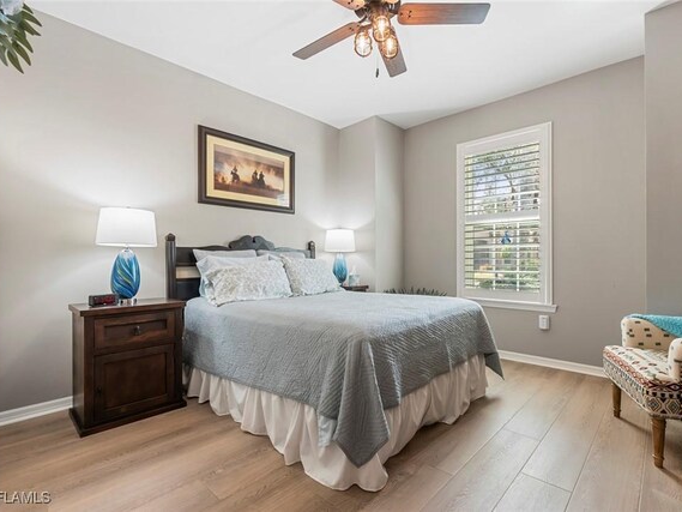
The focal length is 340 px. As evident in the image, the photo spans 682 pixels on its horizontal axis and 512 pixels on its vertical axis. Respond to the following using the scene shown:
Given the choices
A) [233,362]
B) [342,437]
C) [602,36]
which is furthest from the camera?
[602,36]

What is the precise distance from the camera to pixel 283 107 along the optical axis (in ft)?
12.7

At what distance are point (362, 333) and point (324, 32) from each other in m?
2.32

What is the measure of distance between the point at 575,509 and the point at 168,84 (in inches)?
154

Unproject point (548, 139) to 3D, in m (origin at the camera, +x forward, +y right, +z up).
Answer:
(3.26, 2.04, 1.14)

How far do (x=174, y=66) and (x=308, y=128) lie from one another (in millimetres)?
1561

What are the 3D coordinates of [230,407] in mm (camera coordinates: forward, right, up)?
(2265, -727, -1000)

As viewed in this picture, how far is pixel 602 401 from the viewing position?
7.91 feet

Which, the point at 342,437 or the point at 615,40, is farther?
the point at 615,40

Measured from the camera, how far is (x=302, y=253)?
154 inches

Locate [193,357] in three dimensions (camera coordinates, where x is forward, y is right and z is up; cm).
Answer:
(257, -110, -76)

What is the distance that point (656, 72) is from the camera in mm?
2318

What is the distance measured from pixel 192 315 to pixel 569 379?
3.18 metres

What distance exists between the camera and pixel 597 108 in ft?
9.80

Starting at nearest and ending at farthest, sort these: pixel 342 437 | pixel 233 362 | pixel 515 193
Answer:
pixel 342 437
pixel 233 362
pixel 515 193

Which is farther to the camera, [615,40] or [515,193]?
[515,193]

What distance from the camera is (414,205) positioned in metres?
4.41

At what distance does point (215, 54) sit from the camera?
2.89 metres

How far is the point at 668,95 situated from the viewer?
2.27 m

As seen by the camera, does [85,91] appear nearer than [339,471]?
No

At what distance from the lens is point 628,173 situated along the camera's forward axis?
2814 mm

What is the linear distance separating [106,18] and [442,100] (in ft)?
9.93

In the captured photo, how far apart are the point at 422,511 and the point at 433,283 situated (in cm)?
299
